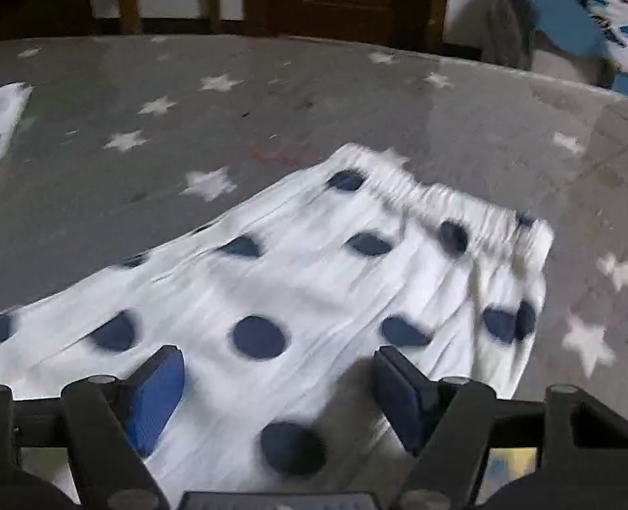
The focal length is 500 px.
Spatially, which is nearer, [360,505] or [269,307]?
[360,505]

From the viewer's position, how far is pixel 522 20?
1.16 m

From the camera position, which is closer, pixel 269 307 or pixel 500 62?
pixel 269 307

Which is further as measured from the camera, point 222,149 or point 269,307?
point 222,149

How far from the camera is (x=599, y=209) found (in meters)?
0.25

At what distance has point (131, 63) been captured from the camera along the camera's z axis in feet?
1.21

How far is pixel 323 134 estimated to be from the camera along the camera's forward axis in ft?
0.95

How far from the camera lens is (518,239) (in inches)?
8.67

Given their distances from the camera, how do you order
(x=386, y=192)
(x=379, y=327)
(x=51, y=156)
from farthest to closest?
(x=51, y=156), (x=386, y=192), (x=379, y=327)

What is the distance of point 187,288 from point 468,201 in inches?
5.48

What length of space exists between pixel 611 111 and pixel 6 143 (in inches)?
18.07

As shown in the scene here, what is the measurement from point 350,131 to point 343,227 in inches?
3.82

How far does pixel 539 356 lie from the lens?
17.8cm

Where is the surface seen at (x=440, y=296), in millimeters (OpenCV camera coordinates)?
(52, 17, 199)

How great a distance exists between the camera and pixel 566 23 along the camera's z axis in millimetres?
1022

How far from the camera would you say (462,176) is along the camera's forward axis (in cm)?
26.4

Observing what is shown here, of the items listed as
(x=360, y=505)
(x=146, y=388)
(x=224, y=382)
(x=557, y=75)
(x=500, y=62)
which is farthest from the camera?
(x=500, y=62)

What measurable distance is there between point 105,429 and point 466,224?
19.1 cm

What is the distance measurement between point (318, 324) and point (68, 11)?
2653 mm

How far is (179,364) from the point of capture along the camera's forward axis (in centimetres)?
13.2

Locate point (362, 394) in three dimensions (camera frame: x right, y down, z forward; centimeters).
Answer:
(1.7, 4.8, 16.5)

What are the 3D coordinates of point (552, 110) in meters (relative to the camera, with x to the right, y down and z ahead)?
(0.183, -0.107, 0.335)
